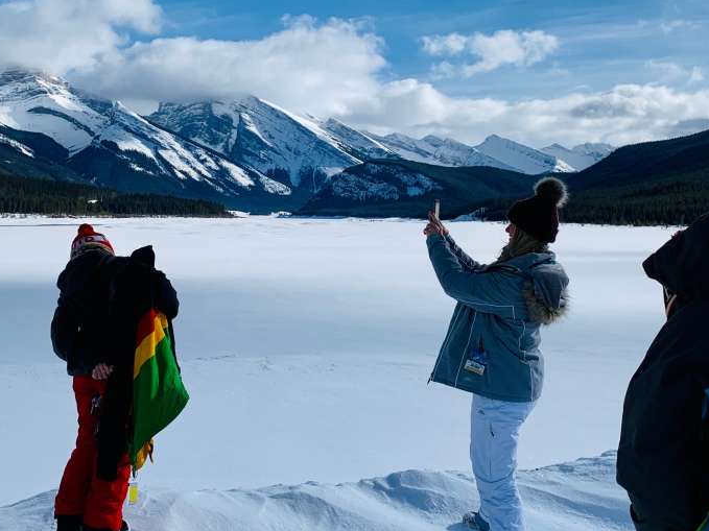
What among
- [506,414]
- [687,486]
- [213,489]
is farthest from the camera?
[213,489]

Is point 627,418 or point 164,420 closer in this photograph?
point 627,418

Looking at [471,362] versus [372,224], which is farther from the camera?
[372,224]

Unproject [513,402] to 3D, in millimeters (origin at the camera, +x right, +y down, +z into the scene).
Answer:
(772, 664, 3358)

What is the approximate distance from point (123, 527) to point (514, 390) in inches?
87.6

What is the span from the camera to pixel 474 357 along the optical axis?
3.40m

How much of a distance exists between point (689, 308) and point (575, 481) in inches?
133

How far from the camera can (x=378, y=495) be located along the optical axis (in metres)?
4.42

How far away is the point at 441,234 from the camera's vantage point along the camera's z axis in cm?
359

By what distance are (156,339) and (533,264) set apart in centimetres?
200

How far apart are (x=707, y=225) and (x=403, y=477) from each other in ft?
10.9

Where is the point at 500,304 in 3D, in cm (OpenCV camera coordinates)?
(69, 18, 327)

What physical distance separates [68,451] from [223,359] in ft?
11.7

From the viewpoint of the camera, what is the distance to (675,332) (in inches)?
64.3

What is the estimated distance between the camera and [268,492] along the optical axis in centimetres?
440

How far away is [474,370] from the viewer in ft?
11.1

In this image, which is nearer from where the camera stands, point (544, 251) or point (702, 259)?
point (702, 259)

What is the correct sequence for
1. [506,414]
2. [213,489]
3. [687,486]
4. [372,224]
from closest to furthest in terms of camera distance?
[687,486] → [506,414] → [213,489] → [372,224]

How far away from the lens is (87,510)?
143 inches

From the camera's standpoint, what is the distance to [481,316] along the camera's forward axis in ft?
11.3

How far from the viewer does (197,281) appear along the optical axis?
1904cm

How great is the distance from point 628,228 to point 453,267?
225 ft

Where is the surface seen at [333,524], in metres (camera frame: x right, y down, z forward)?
(-0.12, 1.49, 4.01)
